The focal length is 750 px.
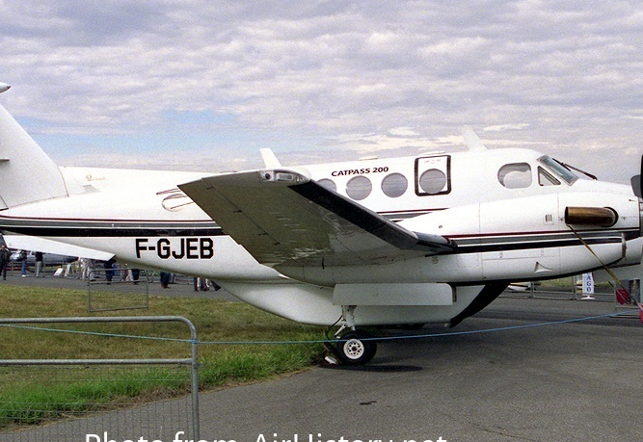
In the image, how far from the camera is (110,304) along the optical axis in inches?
763

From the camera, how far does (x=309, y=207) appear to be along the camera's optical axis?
944cm

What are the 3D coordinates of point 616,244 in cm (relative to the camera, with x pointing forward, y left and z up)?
(1086, -412, -32)

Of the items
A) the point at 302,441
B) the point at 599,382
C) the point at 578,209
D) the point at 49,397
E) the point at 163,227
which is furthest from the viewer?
the point at 163,227

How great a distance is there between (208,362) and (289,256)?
1.96 m

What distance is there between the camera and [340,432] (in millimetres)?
6773

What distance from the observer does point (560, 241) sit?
10.9 metres

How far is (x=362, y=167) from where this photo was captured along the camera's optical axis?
1239cm

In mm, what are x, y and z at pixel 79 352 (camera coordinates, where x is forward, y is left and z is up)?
(11575, 3798, -2075)

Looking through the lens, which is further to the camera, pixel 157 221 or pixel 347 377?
pixel 157 221

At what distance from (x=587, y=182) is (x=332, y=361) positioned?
4.73 meters

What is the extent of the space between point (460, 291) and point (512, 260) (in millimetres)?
1098

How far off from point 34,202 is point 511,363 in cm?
863

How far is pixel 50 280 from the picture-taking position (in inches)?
1265

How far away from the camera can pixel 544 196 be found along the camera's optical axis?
438 inches

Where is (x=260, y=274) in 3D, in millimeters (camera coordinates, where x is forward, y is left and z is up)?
(12424, 1015, -895)

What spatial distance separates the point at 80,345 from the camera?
1245cm

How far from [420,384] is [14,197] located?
27.4ft

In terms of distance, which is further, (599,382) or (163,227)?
(163,227)

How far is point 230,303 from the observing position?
20.1 meters

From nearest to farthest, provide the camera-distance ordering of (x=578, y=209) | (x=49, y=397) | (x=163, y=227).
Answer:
(x=49, y=397), (x=578, y=209), (x=163, y=227)

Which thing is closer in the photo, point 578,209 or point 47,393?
point 47,393

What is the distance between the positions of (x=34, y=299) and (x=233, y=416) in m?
15.4
